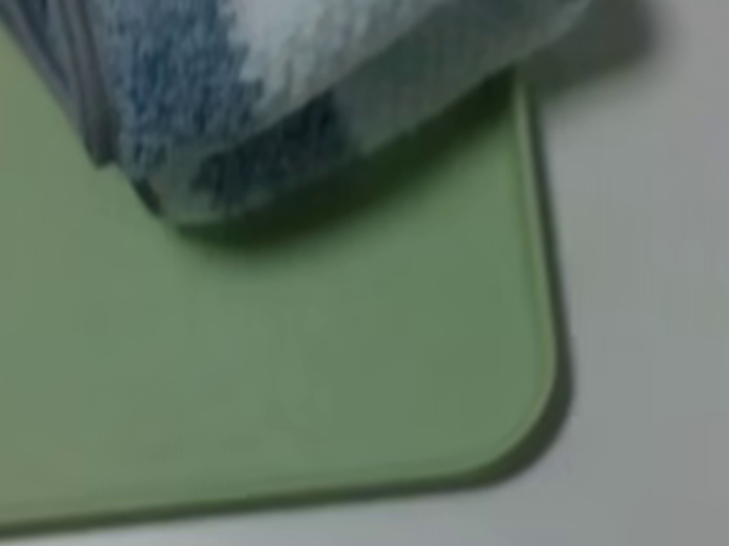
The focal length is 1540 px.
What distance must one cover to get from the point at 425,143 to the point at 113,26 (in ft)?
0.368

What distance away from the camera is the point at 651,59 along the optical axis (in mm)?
476

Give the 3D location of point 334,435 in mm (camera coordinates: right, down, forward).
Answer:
(-9, 47, 442)

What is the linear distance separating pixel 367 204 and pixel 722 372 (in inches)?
4.58

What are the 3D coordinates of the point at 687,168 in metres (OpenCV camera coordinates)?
(0.098, -0.032, 0.464)

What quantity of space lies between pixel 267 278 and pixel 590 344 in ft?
0.319

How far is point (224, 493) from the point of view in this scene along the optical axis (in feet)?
1.431

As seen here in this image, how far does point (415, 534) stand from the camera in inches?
17.10

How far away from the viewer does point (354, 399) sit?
445 mm

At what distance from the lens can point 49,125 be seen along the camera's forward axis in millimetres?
477

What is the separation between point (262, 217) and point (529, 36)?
9.6cm

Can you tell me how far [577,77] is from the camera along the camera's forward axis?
1.560 feet

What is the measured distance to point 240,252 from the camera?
0.461 meters

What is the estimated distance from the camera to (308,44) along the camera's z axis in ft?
1.317

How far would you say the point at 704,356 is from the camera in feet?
1.463

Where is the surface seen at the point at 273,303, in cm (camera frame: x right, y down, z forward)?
(-2.7, 0.9, 45.6)

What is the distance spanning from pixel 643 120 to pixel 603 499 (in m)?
0.118

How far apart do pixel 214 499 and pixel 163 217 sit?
8.7 centimetres
